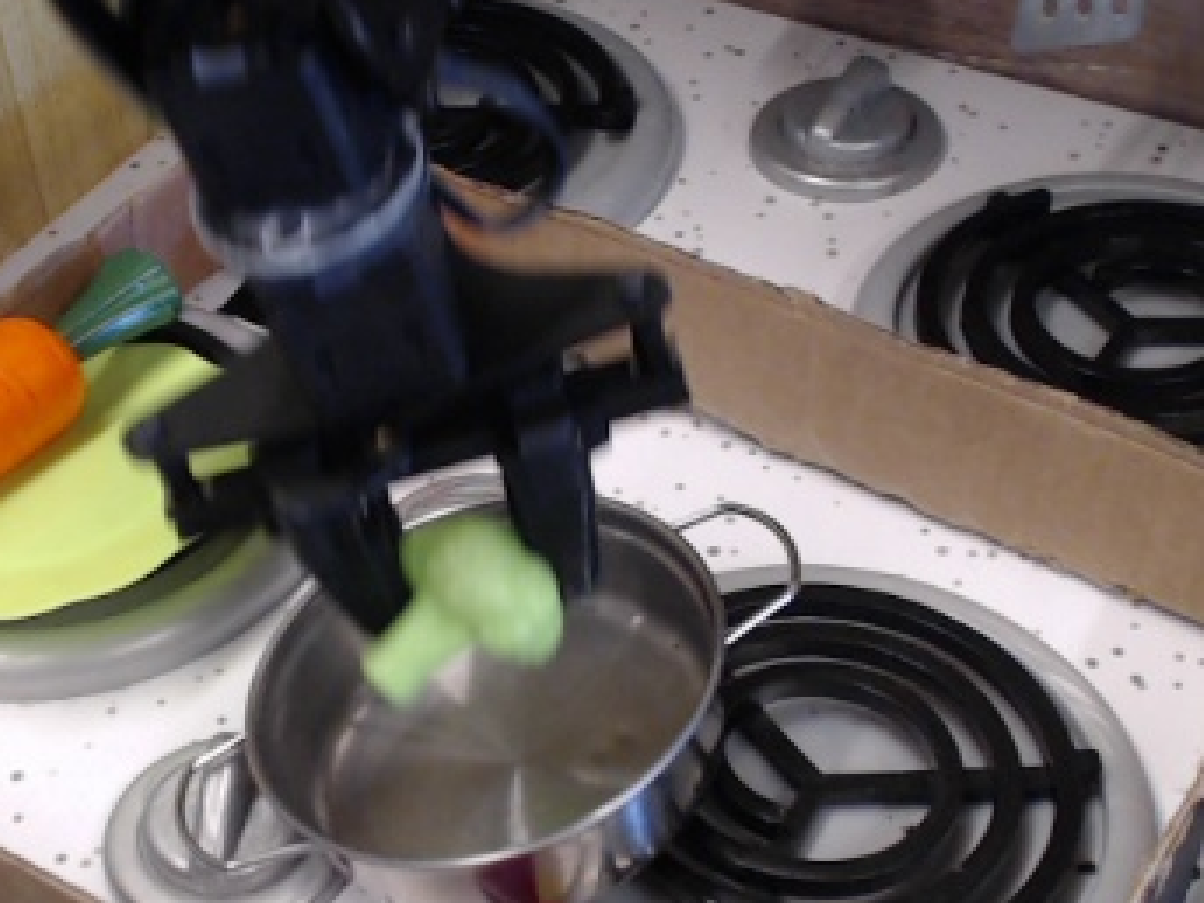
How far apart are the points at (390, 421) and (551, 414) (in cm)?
3.0
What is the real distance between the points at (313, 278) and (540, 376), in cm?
6.1
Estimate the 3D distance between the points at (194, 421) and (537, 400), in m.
0.06
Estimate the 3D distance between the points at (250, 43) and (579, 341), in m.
0.09
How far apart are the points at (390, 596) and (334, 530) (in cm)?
2.4
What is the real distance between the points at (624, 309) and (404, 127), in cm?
5.3
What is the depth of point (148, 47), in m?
0.32
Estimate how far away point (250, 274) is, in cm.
34.0
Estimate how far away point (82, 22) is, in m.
0.32
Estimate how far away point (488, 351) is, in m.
0.38
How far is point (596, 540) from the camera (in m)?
0.41
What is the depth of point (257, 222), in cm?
34.2
